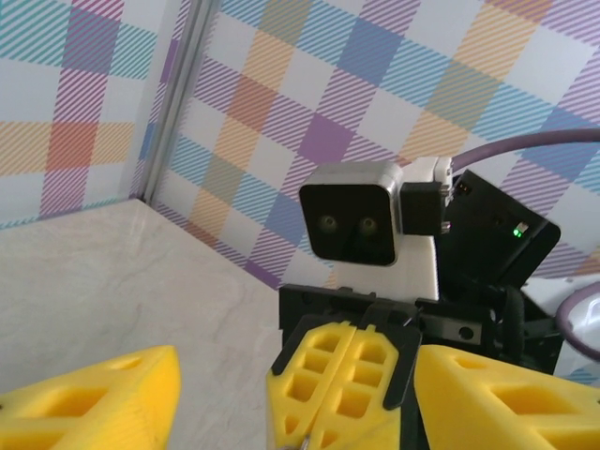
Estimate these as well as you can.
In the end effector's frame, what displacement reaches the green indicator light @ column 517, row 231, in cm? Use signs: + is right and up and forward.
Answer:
(+12.7, -2.2, +11.8)
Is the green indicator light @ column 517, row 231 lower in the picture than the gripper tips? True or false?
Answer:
false
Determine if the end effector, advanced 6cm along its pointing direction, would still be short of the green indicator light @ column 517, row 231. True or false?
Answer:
true
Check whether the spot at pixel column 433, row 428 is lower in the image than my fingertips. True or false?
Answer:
true
